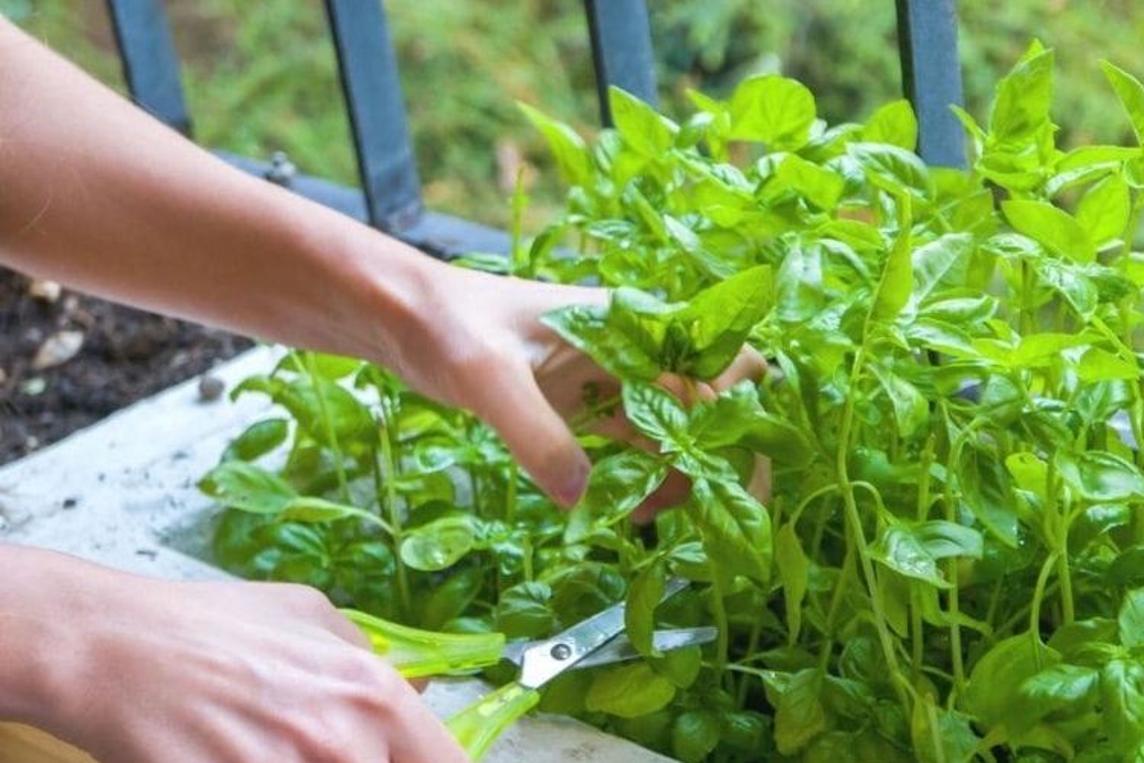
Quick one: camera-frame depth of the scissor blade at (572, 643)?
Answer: 78.9cm
